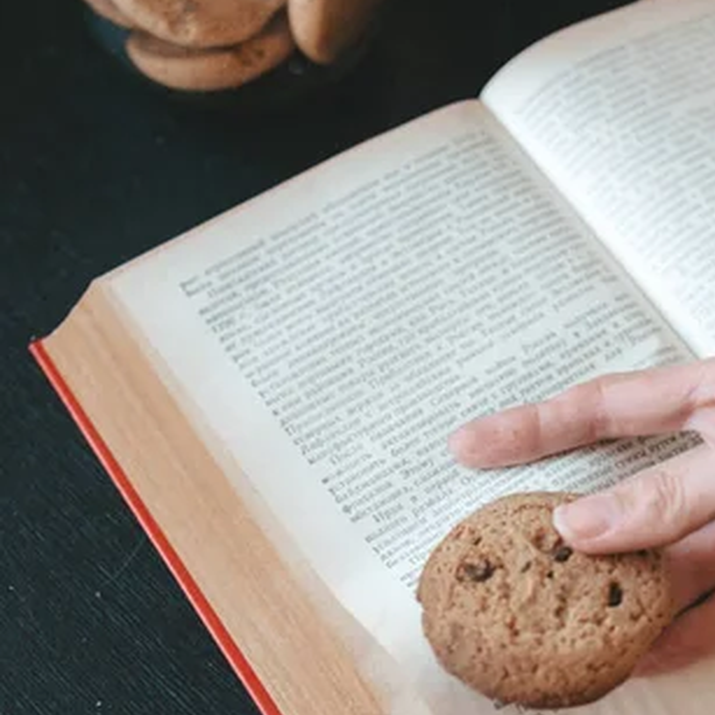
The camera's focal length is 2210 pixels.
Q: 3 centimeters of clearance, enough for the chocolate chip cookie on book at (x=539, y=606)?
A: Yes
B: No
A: B
